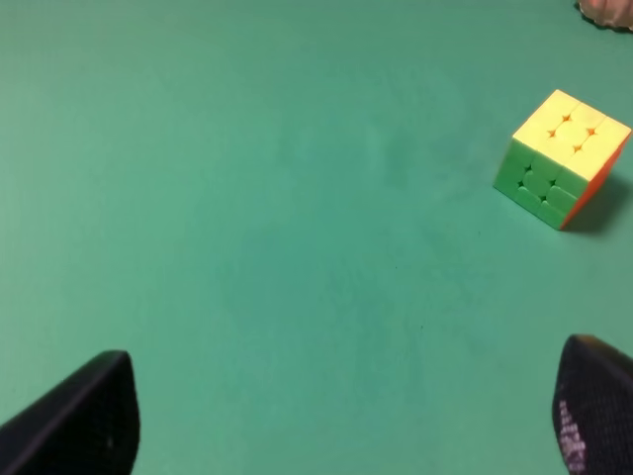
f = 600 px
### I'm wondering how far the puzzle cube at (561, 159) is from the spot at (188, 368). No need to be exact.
around 0.26 m

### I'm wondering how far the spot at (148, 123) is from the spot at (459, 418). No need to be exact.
around 0.32 m

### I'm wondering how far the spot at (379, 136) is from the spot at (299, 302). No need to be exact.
around 0.15 m

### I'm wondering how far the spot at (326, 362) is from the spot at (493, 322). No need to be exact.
around 0.11 m

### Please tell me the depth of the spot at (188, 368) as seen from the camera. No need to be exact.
around 0.38 m

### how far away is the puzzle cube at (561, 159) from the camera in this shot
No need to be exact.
around 0.36 m

